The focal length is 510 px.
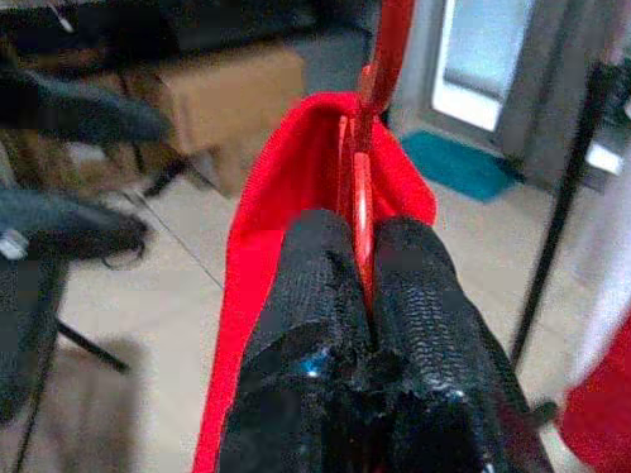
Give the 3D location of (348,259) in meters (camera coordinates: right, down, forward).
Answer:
(0.005, 0.003, 0.074)

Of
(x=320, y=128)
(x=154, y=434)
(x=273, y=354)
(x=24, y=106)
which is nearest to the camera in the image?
(x=273, y=354)

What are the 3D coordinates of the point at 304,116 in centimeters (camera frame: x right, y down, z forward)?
(-0.3, -3.2, 13.4)

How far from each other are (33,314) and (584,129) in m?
0.795

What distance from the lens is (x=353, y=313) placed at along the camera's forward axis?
0.214 feet

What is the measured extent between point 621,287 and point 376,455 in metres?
0.615

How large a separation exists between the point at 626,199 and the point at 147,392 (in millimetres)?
906

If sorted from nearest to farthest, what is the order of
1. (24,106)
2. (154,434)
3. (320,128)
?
(320,128) < (24,106) < (154,434)

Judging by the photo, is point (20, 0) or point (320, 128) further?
point (20, 0)

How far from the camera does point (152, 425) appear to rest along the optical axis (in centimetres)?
99.1

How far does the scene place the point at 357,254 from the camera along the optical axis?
0.261 feet

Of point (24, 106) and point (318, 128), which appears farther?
point (24, 106)

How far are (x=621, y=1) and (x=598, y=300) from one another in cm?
33.3

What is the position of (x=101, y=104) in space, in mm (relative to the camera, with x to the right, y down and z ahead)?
(-92, -57, 217)

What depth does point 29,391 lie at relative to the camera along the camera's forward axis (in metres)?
0.731

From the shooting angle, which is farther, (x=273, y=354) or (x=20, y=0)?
(x=20, y=0)

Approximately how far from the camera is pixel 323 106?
0.426 ft

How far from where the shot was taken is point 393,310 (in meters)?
0.066

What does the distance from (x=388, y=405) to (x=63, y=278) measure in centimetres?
92.3

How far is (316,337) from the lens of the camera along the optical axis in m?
0.061

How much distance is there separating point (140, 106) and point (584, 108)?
508mm

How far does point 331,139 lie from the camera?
0.139 m

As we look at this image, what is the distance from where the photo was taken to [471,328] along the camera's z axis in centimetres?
6.4
